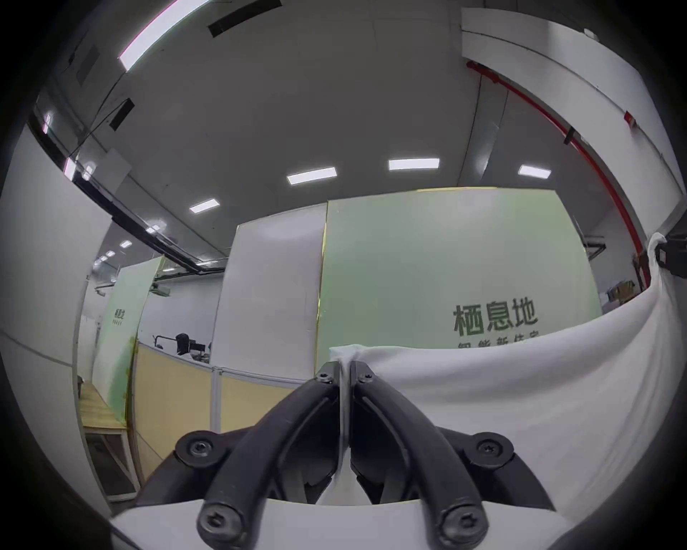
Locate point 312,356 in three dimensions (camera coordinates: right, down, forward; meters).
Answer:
(-0.088, 0.228, 0.552)

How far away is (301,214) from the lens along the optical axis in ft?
2.482

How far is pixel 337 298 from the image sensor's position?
0.602 meters

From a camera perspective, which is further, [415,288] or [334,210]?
[334,210]

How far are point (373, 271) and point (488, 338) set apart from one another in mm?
402

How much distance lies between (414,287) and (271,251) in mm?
514

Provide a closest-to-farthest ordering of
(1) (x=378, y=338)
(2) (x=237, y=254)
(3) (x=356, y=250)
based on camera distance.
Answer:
1. (1) (x=378, y=338)
2. (3) (x=356, y=250)
3. (2) (x=237, y=254)

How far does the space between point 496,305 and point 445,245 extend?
0.252m

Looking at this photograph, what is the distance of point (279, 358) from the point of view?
570mm

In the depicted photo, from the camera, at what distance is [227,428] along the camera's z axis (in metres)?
0.501

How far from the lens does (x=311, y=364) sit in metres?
0.543

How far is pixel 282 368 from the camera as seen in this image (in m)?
0.556

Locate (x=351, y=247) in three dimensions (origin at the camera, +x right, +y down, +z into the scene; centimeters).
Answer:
(2.5, -9.4, 65.9)

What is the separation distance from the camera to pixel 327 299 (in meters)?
0.607

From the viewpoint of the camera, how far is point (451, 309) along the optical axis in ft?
1.743

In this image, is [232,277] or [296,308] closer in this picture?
[296,308]

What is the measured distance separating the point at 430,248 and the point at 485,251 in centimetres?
19.5

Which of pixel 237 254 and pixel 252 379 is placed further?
pixel 237 254

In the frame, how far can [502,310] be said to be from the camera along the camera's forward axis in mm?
494

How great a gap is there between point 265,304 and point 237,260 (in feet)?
0.820

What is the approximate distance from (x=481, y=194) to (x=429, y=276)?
0.428m

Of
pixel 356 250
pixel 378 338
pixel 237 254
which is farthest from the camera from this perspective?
pixel 237 254

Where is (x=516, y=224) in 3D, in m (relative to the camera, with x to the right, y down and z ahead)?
(0.646, -0.193, 0.571)
